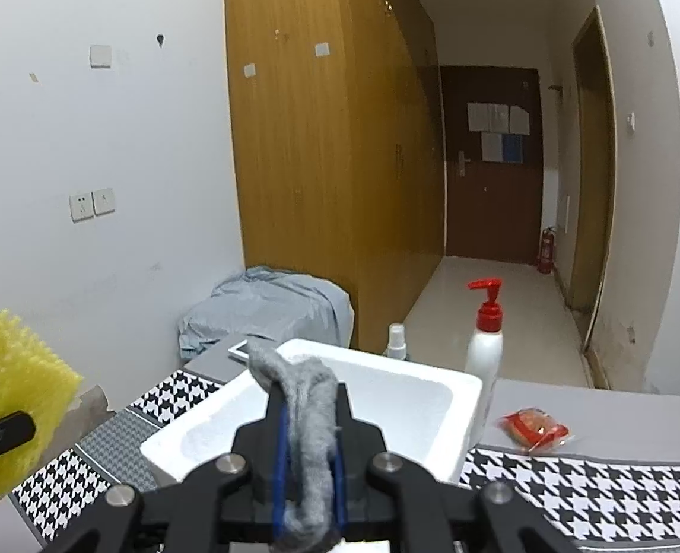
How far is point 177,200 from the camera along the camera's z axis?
4.305 ft

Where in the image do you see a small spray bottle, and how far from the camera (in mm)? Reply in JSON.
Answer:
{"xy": [396, 340], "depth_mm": 412}

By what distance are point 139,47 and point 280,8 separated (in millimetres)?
631

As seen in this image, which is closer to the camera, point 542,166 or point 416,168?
point 416,168

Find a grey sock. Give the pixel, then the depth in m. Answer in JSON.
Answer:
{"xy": [307, 429], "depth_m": 0.086}

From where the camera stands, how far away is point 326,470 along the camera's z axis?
0.079 meters

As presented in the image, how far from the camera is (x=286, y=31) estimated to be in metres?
1.282

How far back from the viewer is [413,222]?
2405 mm

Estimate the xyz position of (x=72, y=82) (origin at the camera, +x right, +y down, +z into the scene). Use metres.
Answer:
(-0.828, -0.646, 0.800)

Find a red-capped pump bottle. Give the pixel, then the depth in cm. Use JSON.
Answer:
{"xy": [485, 346], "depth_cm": 34.3}

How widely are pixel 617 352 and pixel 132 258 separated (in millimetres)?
2112

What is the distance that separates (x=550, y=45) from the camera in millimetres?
2600

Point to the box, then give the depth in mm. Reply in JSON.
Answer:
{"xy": [410, 409], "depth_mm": 264}

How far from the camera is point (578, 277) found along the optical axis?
2.334 meters

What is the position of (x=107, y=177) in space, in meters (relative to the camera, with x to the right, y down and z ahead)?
(-0.767, -0.348, 1.003)

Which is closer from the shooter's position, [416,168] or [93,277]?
[93,277]

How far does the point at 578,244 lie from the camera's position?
229.2cm

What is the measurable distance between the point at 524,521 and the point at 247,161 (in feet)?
5.521

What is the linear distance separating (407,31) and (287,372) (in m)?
2.689

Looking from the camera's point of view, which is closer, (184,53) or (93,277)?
(93,277)

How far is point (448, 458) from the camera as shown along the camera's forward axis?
176 mm

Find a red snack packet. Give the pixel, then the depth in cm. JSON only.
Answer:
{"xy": [534, 426], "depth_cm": 36.6}
